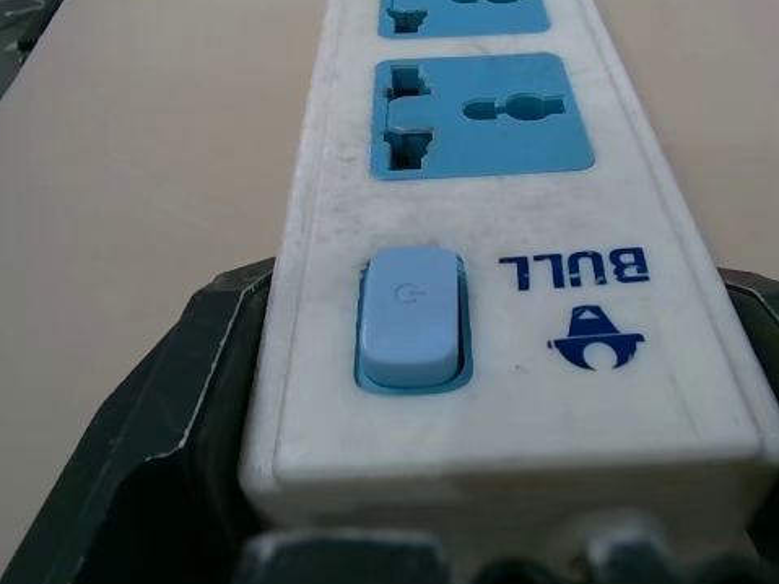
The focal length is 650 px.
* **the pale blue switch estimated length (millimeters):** 16
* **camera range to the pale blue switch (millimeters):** 68
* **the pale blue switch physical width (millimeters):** 11
